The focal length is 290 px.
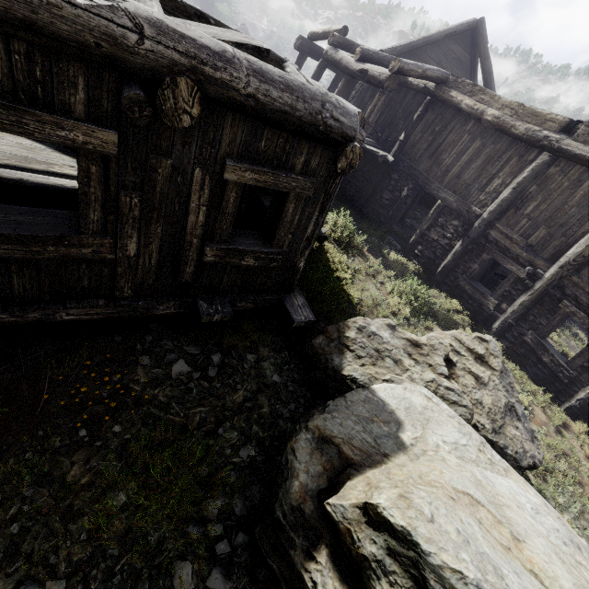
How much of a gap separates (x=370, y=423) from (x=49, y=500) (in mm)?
3227

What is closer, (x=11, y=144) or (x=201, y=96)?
(x=201, y=96)

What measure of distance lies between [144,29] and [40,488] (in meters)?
4.05

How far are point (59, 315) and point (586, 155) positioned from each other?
11558 mm

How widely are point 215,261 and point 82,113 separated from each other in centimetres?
209

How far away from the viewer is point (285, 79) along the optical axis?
3.15 metres

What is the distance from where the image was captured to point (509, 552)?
7.12 feet

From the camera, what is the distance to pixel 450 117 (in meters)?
10.3

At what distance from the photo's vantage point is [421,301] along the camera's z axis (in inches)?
331

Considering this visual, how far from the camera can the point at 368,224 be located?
1155 cm

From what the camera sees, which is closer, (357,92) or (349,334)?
(349,334)

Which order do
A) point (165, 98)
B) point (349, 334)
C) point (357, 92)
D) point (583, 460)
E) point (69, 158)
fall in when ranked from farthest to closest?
point (357, 92) > point (583, 460) > point (69, 158) > point (349, 334) > point (165, 98)

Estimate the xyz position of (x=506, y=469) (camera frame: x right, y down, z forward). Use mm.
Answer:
(2566, 2121, 3562)

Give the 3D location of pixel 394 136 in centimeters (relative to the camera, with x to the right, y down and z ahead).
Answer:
(409, -646, 1206)

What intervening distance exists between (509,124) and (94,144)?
10.9 metres

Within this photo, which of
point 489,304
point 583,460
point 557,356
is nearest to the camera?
point 583,460

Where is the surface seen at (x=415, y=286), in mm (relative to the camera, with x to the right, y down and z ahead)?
(3400, -220, 8273)

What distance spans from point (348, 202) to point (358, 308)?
8.08 metres

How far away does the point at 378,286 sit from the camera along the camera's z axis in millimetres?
8586

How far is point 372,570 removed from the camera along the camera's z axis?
6.77 feet

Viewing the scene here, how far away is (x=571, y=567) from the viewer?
237 centimetres

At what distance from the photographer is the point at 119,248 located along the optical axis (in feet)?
11.2

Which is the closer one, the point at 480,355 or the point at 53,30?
the point at 53,30
